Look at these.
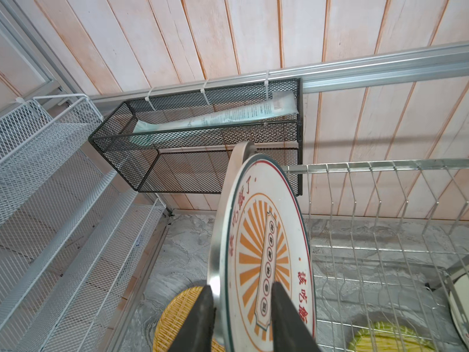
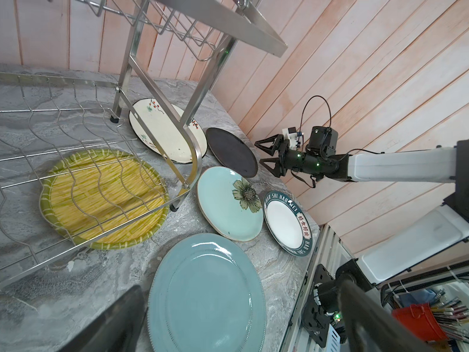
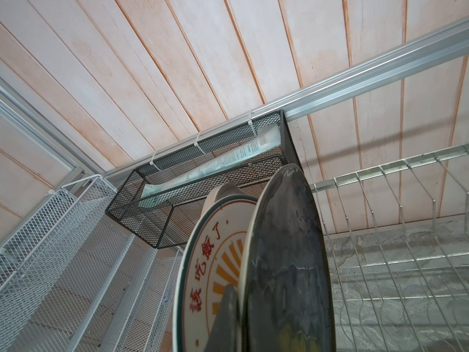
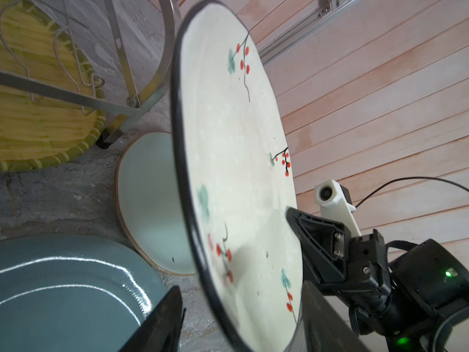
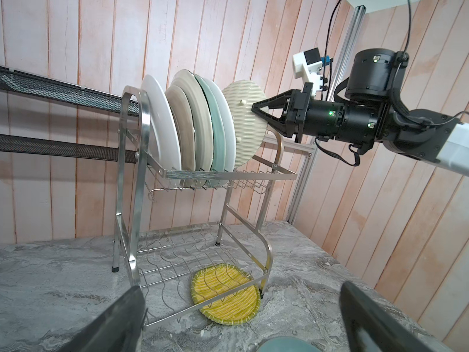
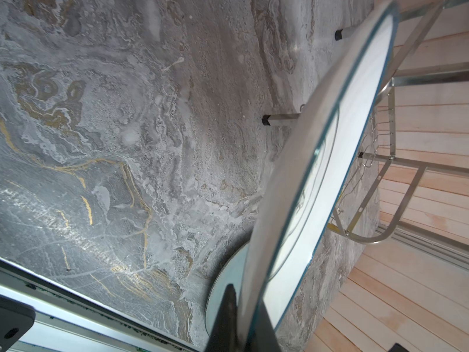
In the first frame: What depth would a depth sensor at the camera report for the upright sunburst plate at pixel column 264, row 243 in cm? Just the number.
15.3

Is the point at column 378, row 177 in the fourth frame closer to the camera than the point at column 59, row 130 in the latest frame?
No.

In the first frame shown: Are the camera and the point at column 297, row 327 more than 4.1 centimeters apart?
Yes.

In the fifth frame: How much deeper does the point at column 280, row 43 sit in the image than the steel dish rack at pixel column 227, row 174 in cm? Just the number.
43.5

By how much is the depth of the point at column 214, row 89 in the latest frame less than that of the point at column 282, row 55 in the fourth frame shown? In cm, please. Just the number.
40.8

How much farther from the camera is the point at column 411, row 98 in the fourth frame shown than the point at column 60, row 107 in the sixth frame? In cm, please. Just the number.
31.3

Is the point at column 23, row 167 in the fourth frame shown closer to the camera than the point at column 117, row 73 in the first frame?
Yes.

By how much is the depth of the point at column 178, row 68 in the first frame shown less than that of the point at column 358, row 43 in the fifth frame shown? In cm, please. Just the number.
47.7

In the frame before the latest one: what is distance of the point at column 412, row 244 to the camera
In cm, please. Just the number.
64.7

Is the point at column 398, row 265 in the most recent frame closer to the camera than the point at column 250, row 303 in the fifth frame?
No.

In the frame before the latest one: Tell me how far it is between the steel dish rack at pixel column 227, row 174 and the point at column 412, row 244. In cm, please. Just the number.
74.1

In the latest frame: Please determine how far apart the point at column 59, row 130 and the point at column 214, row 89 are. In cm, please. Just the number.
16.7

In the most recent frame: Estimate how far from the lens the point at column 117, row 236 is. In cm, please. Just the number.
23.5

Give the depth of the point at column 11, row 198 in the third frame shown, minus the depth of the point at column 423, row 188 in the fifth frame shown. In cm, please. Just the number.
-26.8

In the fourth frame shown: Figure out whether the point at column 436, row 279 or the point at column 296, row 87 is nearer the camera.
point at column 436, row 279

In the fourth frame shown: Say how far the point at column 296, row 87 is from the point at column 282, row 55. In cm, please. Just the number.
11.9

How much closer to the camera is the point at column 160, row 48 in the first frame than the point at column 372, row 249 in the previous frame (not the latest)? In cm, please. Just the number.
38.5

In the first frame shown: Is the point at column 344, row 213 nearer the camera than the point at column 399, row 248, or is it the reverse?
point at column 399, row 248

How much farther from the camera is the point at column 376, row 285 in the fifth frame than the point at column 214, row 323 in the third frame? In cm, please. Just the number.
64.7

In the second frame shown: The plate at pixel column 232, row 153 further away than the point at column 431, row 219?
Yes.

